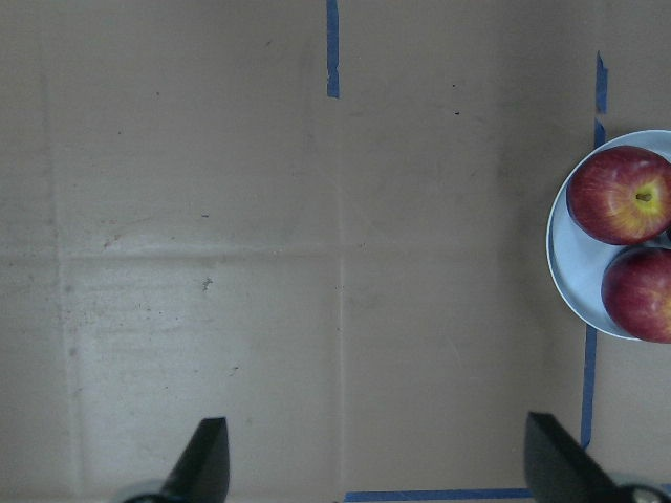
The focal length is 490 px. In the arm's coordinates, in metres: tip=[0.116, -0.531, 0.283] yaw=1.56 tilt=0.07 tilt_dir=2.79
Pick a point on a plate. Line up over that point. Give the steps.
Plate: at (579, 259)
Spot straight below the gripper: (347, 304)
Offset right in the image ≈ 0.207 m
Offset up in the image ≈ 0.036 m
Image right, in the arm's axes = (cos(yaw), sin(yaw)) = (cos(1.56), sin(1.56)) = (0.011, 1.000)
Image up, in the arm's axes = (-sin(yaw), cos(yaw)) = (-1.000, 0.011)
Move = offset right * image right + offset up * image up = 0.207 * (0.011, 1.000) + 0.036 * (-1.000, 0.011) = (-0.034, 0.207) m
Target = tip + move = (0.116, -0.531) + (-0.034, 0.207) = (0.082, -0.324) m
Length of the move = sqrt((-0.034)^2 + 0.207^2) = 0.210 m
Lined up to begin with (within 0.02 m)? 0.210 >= 0.02, so no
